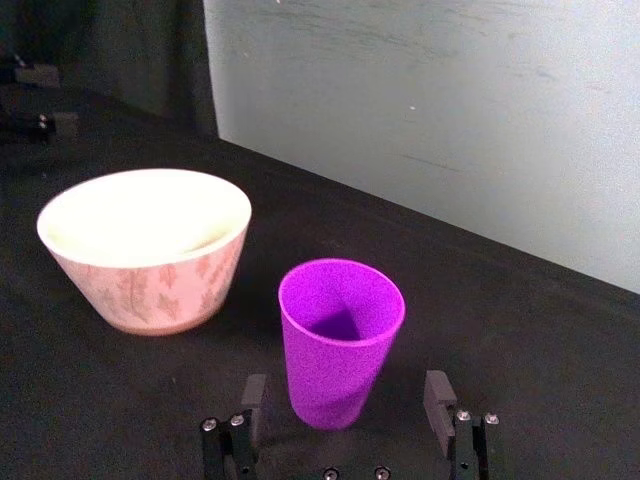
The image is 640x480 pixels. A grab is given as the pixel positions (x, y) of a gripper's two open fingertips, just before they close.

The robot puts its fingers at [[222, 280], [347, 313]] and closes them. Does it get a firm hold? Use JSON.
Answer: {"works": false, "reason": "finger_hits_object"}

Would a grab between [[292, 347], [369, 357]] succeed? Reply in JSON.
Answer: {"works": false, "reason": "too_narrow"}

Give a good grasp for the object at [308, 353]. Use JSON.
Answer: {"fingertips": [[259, 323], [413, 350]]}

